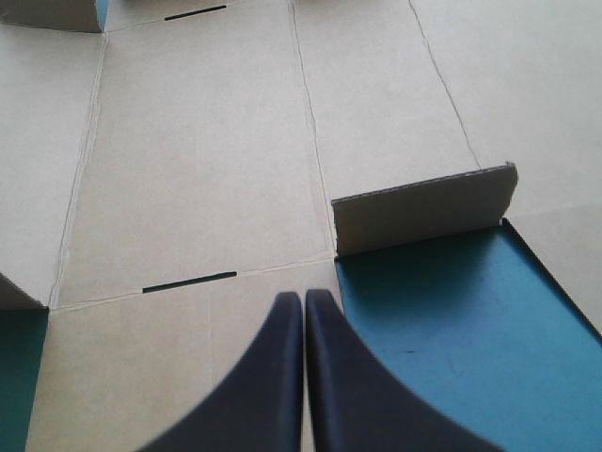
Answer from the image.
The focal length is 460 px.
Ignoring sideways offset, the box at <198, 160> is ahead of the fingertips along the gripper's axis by 225 mm.
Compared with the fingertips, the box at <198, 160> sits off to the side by 71 mm to the left.
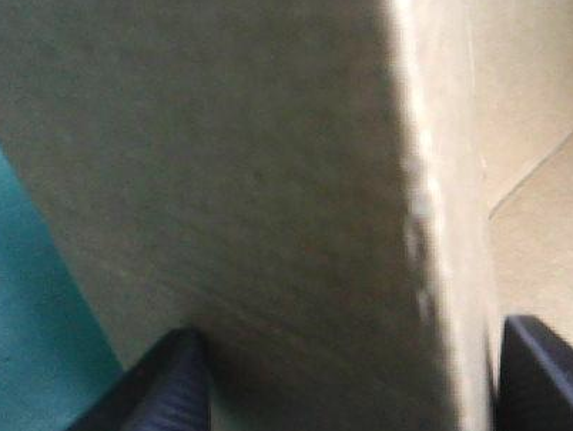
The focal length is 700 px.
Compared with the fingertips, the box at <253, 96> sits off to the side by 12 mm to the left.
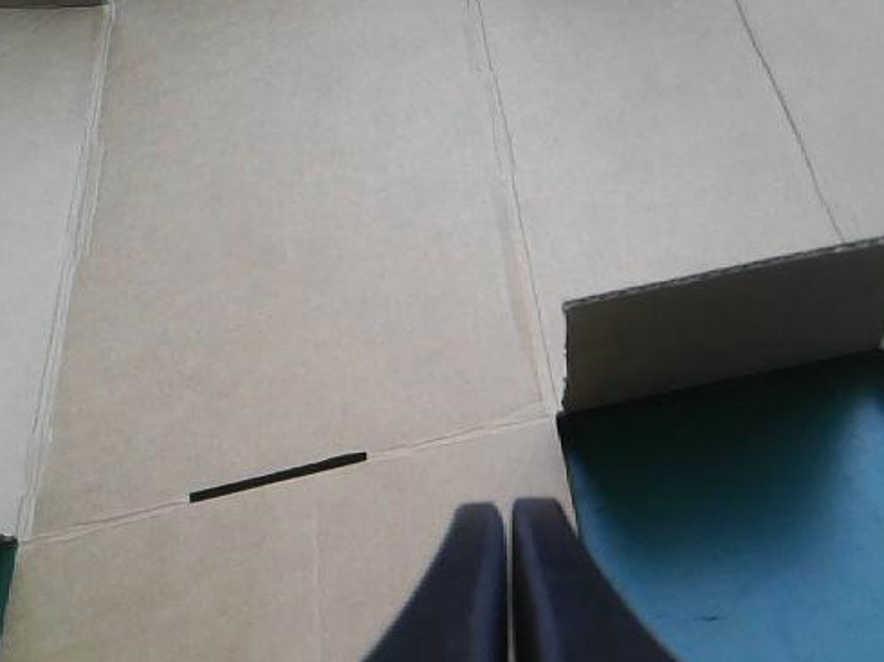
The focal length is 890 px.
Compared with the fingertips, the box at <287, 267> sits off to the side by 77 mm to the left.
